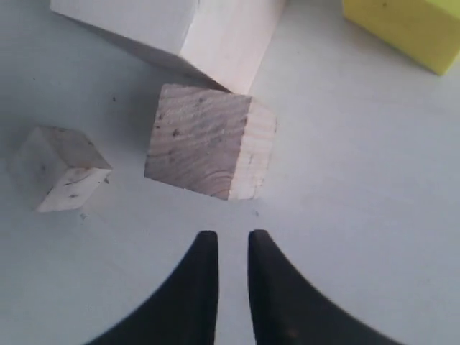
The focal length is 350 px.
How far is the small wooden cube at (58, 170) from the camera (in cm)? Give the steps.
Physical span ≈ 5.4 cm
Edge pixels: (27, 139), (87, 198)
Span in pixels = √((87 - 27)² + (198 - 139)²) = 84 px
Distance = focal length × physical span / span in pixels = 350 × 5.4 / 84 = 22.5 cm
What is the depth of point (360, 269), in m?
0.187
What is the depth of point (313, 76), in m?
0.201
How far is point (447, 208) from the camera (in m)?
0.175
